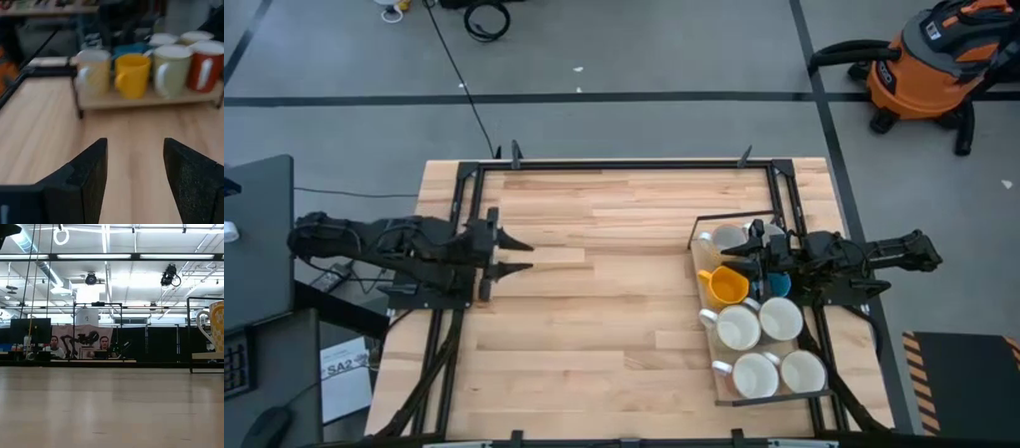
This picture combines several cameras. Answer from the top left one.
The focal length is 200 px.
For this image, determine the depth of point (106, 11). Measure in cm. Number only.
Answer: 52.3
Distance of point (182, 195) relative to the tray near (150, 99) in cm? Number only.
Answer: 48.3
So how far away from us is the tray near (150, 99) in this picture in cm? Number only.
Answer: 55.3
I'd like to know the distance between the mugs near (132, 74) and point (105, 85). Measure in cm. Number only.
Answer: 8.7
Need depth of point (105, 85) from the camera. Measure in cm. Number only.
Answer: 55.1
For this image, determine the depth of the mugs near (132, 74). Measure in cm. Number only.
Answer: 50.1
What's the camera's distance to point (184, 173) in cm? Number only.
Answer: 7.9
